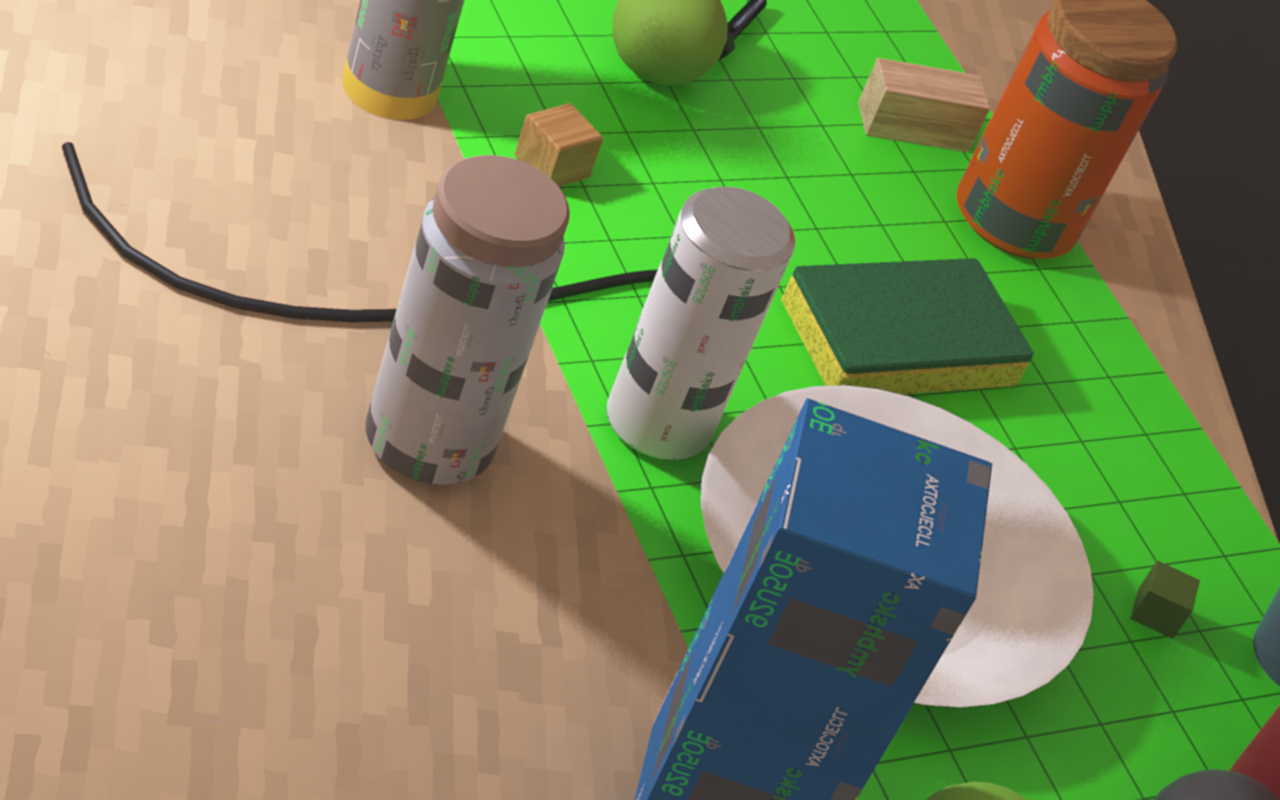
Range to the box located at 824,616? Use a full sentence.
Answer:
The estimated depth of the box located at 824,616 from the camera is 0.829 m.
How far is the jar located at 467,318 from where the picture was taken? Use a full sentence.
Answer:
The camera is separated from the jar located at 467,318 by 0.977 m.
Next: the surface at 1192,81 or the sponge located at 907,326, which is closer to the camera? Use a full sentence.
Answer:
The surface at 1192,81 and the sponge located at 907,326 differ in depth, and the closer of them is the sponge located at 907,326.
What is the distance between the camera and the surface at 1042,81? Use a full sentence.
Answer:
The z-distance from the camera to the surface at 1042,81 is 1.221 m.
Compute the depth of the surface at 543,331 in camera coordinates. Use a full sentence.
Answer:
The image puts the surface at 543,331 at a depth of 1.146 m.
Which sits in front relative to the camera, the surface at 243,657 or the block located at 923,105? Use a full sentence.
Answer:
Of the two, the surface at 243,657 and the block located at 923,105, the one nearest the camera is the surface at 243,657.
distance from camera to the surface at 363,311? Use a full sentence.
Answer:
The distance from the camera to the surface at 363,311 is 1.112 m.
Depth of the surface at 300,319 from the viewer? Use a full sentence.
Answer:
The range from the camera to the surface at 300,319 is 1.106 m.
